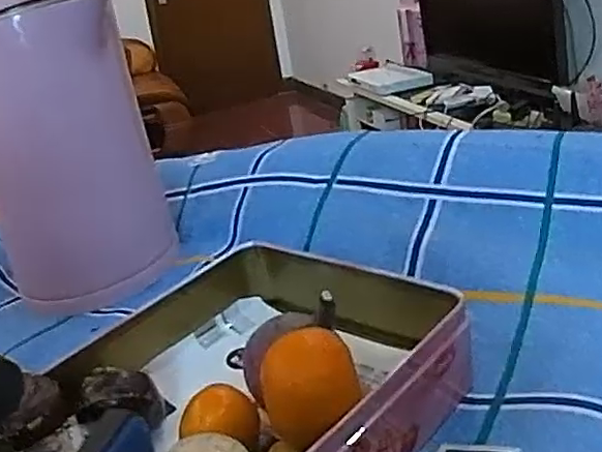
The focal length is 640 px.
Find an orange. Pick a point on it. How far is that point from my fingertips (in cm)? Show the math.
Where the fingertips would meet: pixel (384, 420), depth ≈ 12.9 cm
Orange: pixel (308, 375), depth ≈ 23.1 cm
Ahead = object depth − fingertip depth = 23.1 − 12.9 = 10.2 cm
Right of the fingertips ≈ -2.7 cm
Down from the fingertips ≈ 1.2 cm
Total distance = √(ahead² + right² + down²) = √(10.2² + (-2.7)² + 1.2²) = 10.6 cm
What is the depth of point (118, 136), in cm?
41.3
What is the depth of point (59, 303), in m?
0.415
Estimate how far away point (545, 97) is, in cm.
171.9
